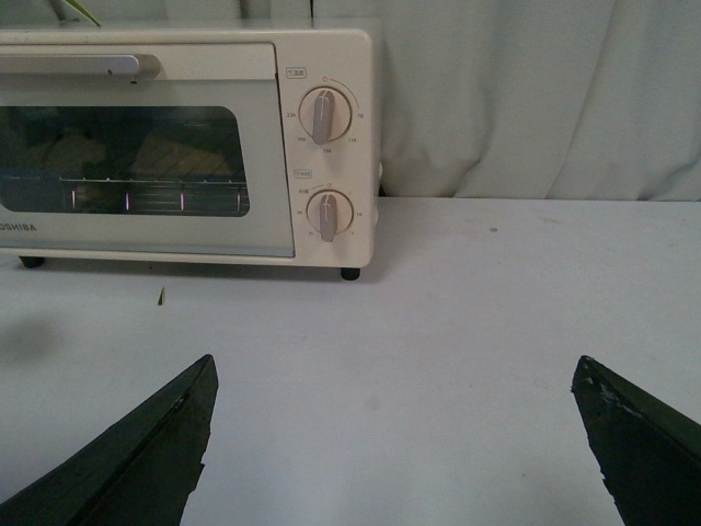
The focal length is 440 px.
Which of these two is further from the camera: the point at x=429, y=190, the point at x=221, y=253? The point at x=429, y=190
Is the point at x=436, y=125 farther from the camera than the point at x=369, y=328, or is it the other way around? The point at x=436, y=125
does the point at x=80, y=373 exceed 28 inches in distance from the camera No
